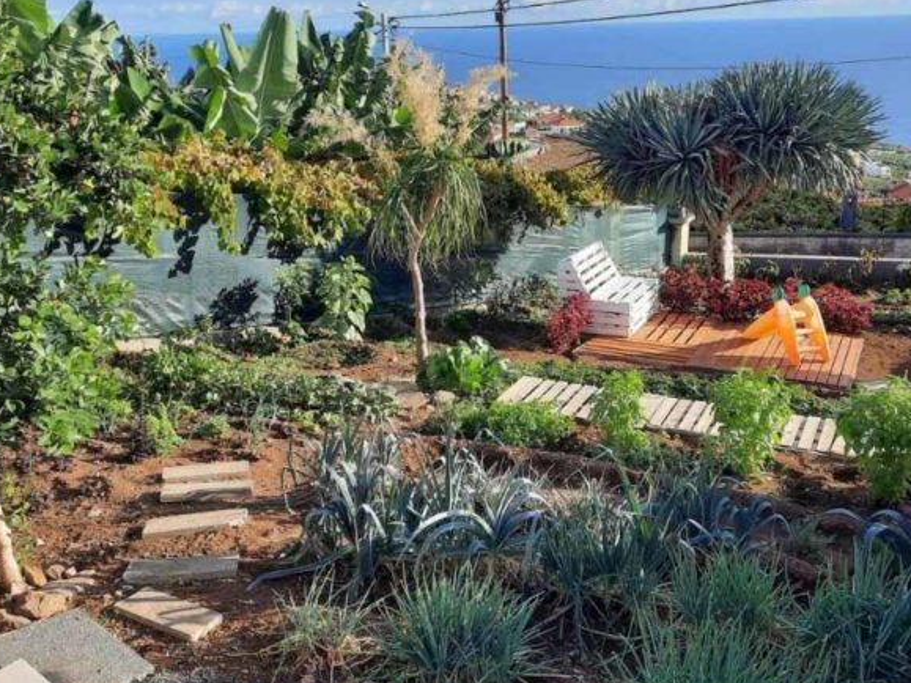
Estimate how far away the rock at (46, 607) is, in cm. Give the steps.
Opposite edges: (14, 604), (71, 604)
Real span ~ 23.6 cm
Span in pixels = 71 - 14 = 57 px
Focal length ~ 910 px
Distance from the camera = focal length * real span / span in pixels = 910 * 23.6 / 57 = 376.8 cm
